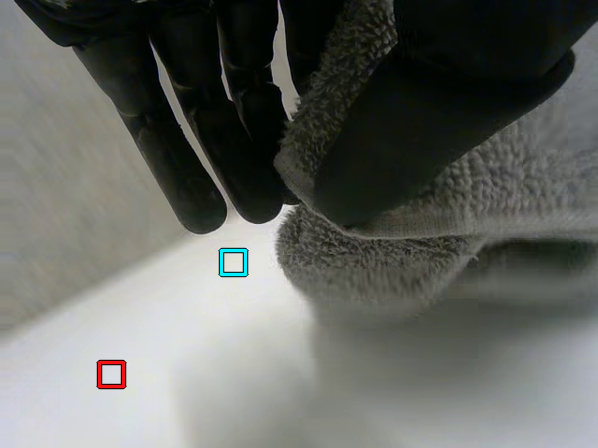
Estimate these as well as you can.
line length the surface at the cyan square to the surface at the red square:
194 millimeters
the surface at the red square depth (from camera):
377 millimeters
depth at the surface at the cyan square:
504 millimeters
